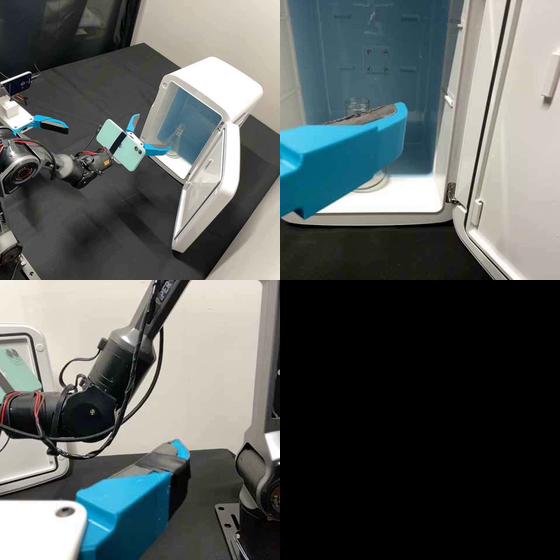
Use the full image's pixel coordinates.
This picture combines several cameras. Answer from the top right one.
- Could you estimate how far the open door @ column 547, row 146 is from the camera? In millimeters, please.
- 223 mm.
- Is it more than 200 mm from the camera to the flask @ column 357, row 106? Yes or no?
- Yes.
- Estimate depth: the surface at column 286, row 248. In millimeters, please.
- 330 mm.
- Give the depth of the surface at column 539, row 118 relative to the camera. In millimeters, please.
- 225 mm.
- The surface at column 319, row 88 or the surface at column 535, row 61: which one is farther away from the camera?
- The surface at column 319, row 88.
